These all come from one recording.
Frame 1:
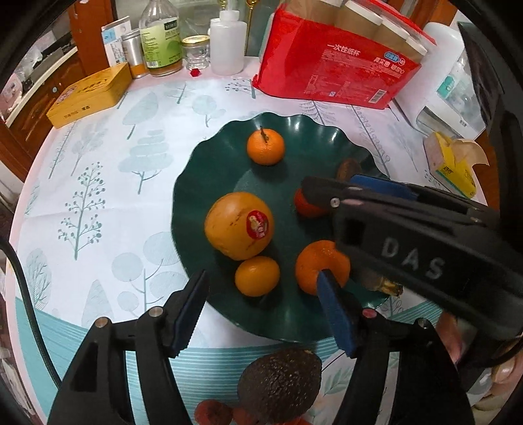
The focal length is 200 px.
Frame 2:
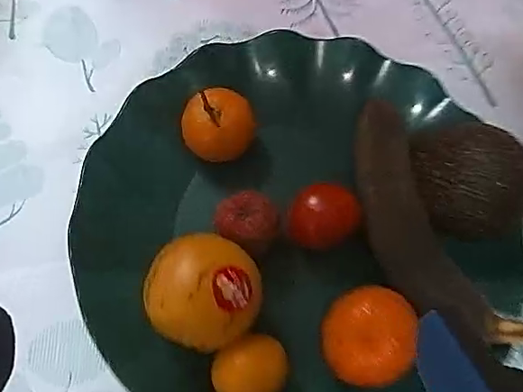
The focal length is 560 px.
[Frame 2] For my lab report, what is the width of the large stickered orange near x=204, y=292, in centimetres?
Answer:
roughly 5.0 centimeters
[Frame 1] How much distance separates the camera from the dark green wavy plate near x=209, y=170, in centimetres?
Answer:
roughly 18.9 centimeters
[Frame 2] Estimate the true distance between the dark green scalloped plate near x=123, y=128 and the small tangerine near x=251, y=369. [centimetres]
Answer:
roughly 14.3 centimeters
